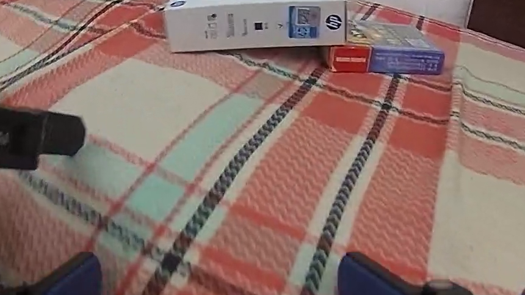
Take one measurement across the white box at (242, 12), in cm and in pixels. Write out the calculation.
True span: about 11.5 cm
Edge pixels: (163, 16), (346, 7)
Apparent span = sqrt((346 - 163)^2 + (16 - 7)^2) = 183 px
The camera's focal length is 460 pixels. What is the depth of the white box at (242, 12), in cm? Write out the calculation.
Depth = focal length * true span / apparent span = 460 * 11.5 / 183 = 28.9 cm
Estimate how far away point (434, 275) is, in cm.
15.4
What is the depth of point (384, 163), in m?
0.21
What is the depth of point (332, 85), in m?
0.27
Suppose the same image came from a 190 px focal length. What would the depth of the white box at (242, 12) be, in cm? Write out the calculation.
Depth = focal length * true span / apparent span = 190 * 11.5 / 183 = 11.9 cm
